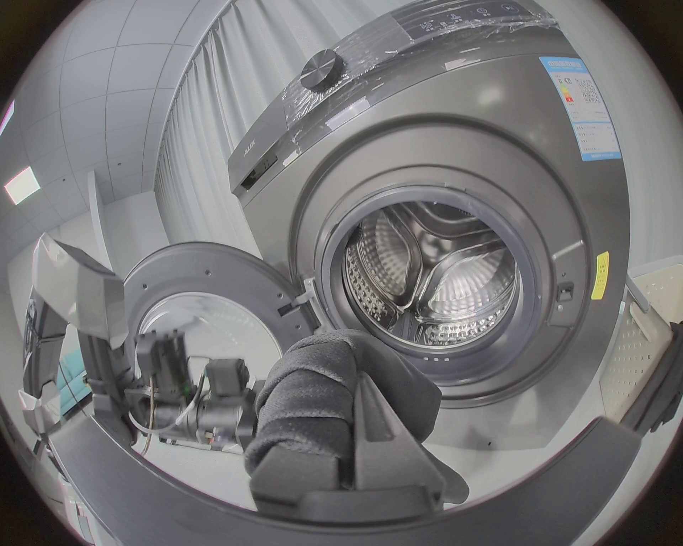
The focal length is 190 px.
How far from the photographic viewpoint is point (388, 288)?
24.15 inches

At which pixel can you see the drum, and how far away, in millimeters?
(433, 274), 495 millimeters

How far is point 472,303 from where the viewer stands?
464mm

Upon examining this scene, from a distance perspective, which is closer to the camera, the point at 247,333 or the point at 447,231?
the point at 247,333

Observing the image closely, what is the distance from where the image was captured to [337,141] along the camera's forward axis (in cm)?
20.0

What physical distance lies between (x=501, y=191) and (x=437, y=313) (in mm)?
474

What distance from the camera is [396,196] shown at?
0.653 feet

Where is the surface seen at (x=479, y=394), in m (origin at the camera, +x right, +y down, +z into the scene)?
(0.236, 0.209, 0.235)

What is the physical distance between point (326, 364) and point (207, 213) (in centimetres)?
198.7

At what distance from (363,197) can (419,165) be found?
79 mm

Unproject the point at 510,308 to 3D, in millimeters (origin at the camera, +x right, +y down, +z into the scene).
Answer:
(265, 57, 225)

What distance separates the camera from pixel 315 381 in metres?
0.064

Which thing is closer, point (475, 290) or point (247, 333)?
point (247, 333)

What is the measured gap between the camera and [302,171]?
0.245 m

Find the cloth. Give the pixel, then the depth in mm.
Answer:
[313, 398], 58 mm

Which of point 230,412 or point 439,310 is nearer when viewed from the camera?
point 230,412

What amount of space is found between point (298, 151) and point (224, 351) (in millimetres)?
360

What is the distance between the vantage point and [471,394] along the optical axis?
0.801 feet

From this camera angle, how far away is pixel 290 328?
326 millimetres
